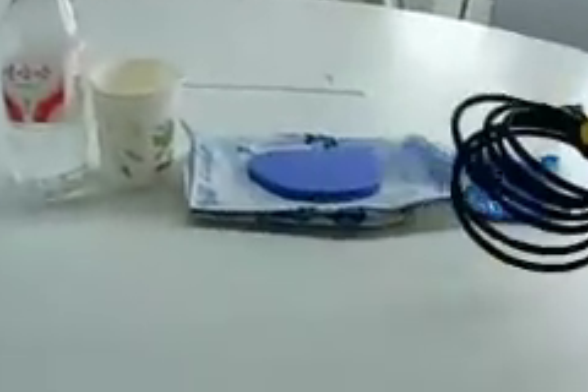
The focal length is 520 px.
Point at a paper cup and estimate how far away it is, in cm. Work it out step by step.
Location: (121, 143)
Opposite edges: (96, 122), (175, 122)
Span in pixels = 175 - 96 = 79 px
Physical span ≈ 5.4 cm
Depth = focal length * physical span / span in pixels = 520 * 5.4 / 79 = 35.5 cm
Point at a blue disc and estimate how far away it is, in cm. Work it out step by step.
Location: (339, 172)
Opposite edges: (248, 173), (380, 173)
Span in pixels = 380 - 248 = 132 px
Physical span ≈ 10.3 cm
Depth = focal length * physical span / span in pixels = 520 * 10.3 / 132 = 40.6 cm
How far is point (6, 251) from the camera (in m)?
0.306
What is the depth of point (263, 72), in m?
0.611
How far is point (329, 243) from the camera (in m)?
0.345
